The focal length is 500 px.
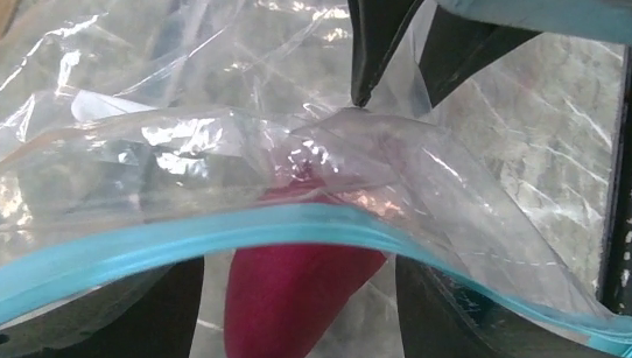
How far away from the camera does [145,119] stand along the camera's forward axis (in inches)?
9.10

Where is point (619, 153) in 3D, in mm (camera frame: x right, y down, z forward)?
(148, -12, 243)

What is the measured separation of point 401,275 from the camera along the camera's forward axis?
136 millimetres

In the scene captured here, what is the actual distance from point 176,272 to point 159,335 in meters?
0.017

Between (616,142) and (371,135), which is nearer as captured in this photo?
(371,135)

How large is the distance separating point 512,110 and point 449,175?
5.4 cm

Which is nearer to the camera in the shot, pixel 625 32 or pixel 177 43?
pixel 625 32

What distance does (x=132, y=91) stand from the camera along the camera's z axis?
247mm

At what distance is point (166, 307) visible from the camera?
0.366 ft

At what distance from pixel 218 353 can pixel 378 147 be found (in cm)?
11.0

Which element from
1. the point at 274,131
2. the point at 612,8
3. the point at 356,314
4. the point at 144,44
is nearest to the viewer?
the point at 612,8

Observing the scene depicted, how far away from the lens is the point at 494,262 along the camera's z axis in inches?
8.33

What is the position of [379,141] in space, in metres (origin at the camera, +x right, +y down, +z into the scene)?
(0.028, -0.016, 0.225)

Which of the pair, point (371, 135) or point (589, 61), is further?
point (589, 61)

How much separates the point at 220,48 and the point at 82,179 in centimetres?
9.4

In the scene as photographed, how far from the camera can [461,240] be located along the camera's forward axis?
215 millimetres

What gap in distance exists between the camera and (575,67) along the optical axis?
0.261m

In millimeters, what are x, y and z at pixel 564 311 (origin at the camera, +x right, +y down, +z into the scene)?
(103, 55, 204)

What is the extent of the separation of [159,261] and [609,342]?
18.3 centimetres

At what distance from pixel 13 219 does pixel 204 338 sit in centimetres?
9.7

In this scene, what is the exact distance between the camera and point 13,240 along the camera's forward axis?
0.210 m

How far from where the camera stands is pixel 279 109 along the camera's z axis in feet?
0.808

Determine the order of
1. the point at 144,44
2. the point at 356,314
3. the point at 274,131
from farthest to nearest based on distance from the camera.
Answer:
the point at 144,44 → the point at 274,131 → the point at 356,314
